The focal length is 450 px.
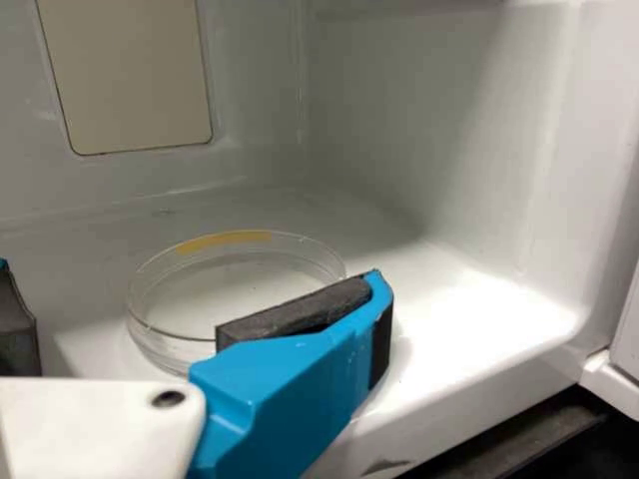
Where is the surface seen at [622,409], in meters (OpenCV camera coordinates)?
(0.127, 0.072, 0.186)

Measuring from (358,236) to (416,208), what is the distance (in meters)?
0.039

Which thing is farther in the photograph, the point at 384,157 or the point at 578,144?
the point at 384,157

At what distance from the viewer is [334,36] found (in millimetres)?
310

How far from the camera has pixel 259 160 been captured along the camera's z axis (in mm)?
372

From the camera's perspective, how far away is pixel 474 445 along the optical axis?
184 millimetres

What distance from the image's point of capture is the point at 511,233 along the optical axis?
0.204 meters

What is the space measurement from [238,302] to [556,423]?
0.148 metres

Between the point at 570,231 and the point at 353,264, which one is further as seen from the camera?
the point at 353,264

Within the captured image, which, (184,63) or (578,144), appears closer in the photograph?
(578,144)

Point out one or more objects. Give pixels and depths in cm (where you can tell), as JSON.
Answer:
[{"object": "incubator", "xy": [469, 300], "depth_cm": 20.7}, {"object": "clear petri dish", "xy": [235, 270]}]

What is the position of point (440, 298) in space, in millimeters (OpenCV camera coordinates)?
(58, 29, 210)

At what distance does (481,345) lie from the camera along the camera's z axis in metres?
0.178

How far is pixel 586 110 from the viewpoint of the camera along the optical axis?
161 mm

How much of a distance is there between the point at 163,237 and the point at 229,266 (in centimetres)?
7.6

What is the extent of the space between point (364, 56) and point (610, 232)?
179 millimetres

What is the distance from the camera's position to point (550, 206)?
18.4 cm

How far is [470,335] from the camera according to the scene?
184 millimetres
